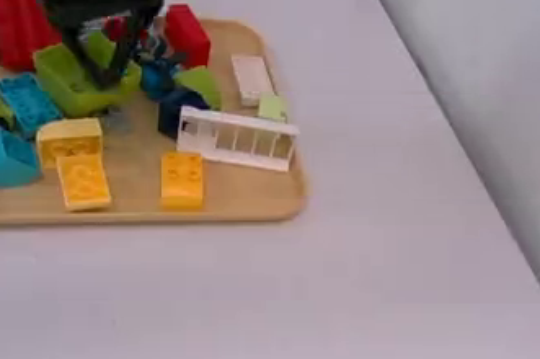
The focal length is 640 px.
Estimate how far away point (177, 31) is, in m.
0.599
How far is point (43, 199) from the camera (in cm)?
47.5
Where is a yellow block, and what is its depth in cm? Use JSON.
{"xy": [183, 168], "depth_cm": 50.1}
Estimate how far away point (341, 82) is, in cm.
65.8
